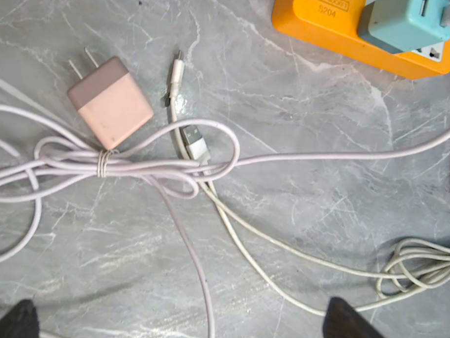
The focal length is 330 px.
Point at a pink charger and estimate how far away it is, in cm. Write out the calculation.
Position in the image: (111, 105)
Edges: (79, 114), (130, 75)
Span in pixels = sqrt((130 - 79)^2 + (114 - 75)^2) = 64 px
Physical span ≈ 4.0 cm
Distance from the camera = focal length * physical span / span in pixels = 330 * 4.0 / 64 = 20.6 cm
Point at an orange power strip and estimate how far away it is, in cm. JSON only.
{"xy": [304, 8], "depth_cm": 24.7}
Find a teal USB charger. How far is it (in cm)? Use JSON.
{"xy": [401, 24], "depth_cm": 22.2}
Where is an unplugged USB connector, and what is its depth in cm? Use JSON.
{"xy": [194, 140], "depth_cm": 25.3}
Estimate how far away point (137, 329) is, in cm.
24.4
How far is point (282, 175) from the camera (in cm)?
27.6
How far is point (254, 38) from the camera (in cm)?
27.0
